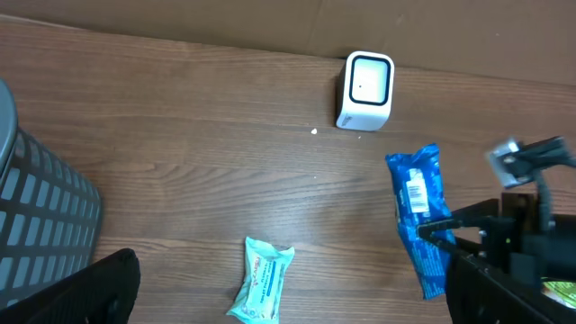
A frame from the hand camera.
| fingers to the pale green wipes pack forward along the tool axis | 21.2cm |
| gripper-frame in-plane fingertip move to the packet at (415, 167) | 13.7cm to the right and 7.2cm down |
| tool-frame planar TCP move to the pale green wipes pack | 4.8cm to the left and 30.0cm down |
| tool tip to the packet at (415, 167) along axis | 21.1cm |
